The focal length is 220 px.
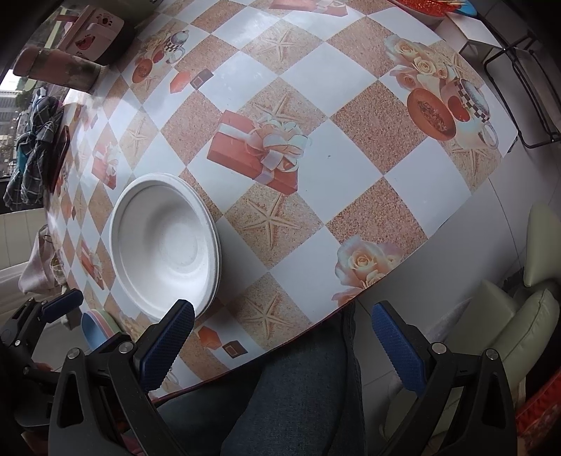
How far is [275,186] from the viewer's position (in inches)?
7.02

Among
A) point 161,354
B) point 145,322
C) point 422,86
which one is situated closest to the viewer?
point 161,354

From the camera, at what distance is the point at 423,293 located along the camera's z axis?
0.651 metres

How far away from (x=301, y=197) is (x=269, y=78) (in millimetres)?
120

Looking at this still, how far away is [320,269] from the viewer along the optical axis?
17.9cm

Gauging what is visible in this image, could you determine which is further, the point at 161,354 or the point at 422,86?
the point at 422,86

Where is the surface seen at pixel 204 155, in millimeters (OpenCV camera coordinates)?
(-74, -81, 189)

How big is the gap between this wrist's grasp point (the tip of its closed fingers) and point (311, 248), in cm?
6.2

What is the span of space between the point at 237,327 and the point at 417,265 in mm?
677

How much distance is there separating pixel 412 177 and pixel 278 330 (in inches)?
7.22

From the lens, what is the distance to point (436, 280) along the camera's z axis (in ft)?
2.072

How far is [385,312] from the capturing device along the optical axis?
0.314 ft

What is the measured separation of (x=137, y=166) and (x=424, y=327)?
0.972m

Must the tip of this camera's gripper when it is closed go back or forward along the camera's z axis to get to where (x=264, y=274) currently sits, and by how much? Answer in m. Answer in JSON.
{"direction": "forward", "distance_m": 0.063}

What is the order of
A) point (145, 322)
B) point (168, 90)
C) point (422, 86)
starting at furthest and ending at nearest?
point (145, 322) → point (168, 90) → point (422, 86)

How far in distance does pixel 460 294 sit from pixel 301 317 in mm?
812

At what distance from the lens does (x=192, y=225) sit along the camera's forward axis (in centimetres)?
19.4

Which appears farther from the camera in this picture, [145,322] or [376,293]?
[376,293]

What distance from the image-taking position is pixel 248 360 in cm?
21.3

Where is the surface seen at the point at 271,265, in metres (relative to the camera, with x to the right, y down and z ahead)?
(-0.008, 0.023, 0.189)

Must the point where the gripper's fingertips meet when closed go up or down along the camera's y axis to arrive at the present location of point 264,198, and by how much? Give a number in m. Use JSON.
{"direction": "up", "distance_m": 0.071}

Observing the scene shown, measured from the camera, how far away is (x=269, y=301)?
195mm

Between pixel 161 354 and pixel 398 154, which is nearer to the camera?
pixel 161 354

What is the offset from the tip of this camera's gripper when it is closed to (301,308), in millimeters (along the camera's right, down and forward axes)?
(17, 25, 59)

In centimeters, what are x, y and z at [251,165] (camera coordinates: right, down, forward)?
(-2.6, -6.4, 18.0)

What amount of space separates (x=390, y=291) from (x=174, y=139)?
753 millimetres

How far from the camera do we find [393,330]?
0.084 metres
